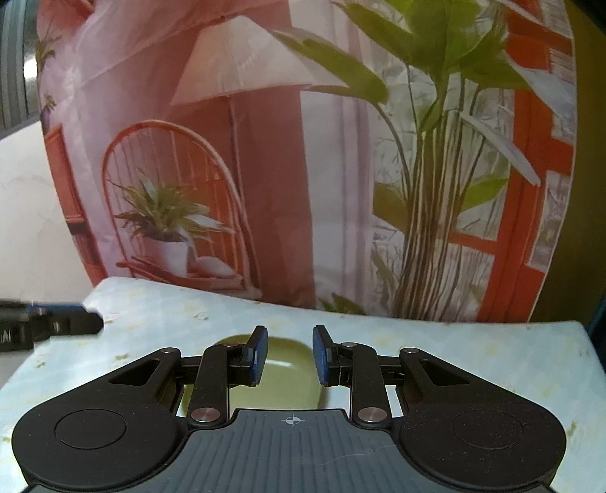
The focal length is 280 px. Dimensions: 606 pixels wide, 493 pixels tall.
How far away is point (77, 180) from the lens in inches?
23.24

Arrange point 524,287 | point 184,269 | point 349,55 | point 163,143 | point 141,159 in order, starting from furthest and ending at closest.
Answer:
point 184,269
point 141,159
point 163,143
point 524,287
point 349,55

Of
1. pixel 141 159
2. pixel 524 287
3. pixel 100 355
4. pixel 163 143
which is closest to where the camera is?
pixel 524 287

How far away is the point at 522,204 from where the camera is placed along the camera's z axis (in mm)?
279

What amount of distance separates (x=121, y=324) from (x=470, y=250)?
22.54 inches

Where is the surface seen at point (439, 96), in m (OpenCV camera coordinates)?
(0.180, -0.203, 0.262)

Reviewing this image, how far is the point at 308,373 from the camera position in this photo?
0.309 m

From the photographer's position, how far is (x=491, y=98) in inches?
9.14

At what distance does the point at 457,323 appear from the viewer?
14.40 inches

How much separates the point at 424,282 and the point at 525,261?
17.1 cm

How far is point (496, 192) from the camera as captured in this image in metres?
0.289

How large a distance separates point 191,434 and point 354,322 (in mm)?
374

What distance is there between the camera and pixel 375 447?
0.046 m

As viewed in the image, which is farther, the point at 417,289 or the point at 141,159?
the point at 141,159

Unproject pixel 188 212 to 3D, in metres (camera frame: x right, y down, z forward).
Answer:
(-0.190, -0.098, 0.504)

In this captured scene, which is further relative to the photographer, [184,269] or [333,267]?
[184,269]

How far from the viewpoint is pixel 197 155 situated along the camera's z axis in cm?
43.1

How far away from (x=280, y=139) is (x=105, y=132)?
0.420 meters

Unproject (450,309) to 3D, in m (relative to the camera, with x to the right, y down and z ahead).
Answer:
(0.256, 0.070, 0.396)

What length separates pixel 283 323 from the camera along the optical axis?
41.2 centimetres

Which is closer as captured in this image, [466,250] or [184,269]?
[466,250]

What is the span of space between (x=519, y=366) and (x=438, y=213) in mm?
239

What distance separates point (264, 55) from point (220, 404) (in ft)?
1.317
